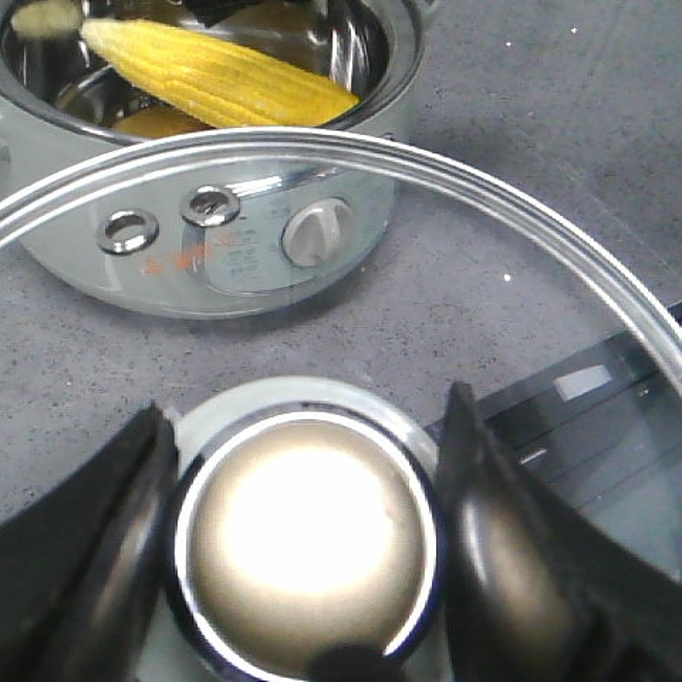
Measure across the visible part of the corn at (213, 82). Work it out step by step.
Actual span ≈ 4.9 cm
Endpoints: (202, 120), (226, 41)
Span in pixels = √((226 - 202)² + (120 - 41)²) = 83 px
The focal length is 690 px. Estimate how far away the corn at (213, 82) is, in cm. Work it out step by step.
Depth = focal length × actual span / span in pixels = 690 × 4.9 / 83 = 40.7 cm
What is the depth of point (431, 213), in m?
0.49
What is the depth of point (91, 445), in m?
0.35
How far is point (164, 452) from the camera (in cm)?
10.8
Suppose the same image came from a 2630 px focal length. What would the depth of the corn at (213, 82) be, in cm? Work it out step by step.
Depth = focal length × actual span / span in pixels = 2630 × 4.9 / 83 = 155.3 cm
